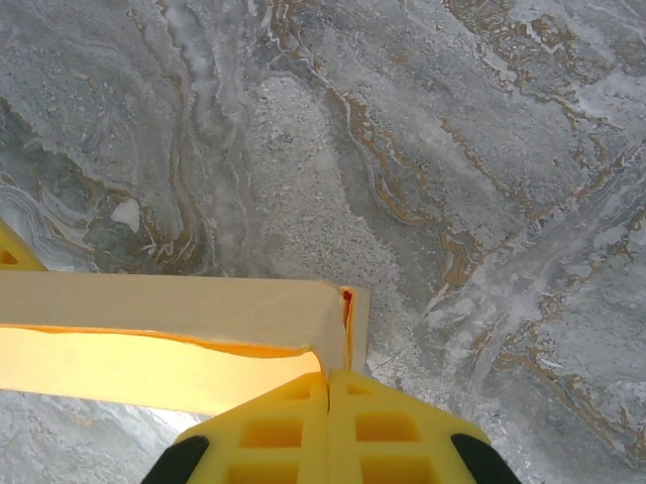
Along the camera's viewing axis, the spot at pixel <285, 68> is 24.0 cm out.
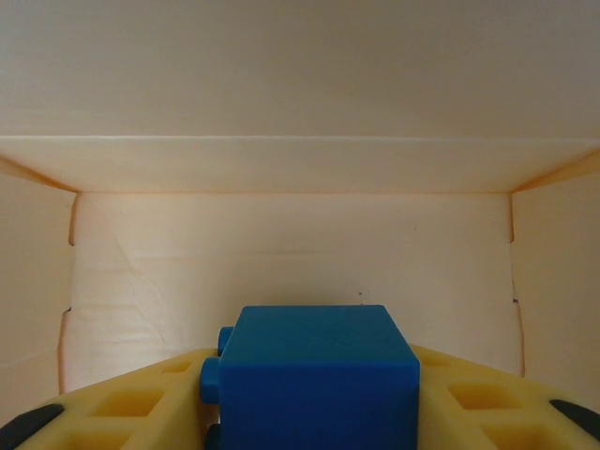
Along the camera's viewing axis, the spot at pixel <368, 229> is 12.1 cm out.
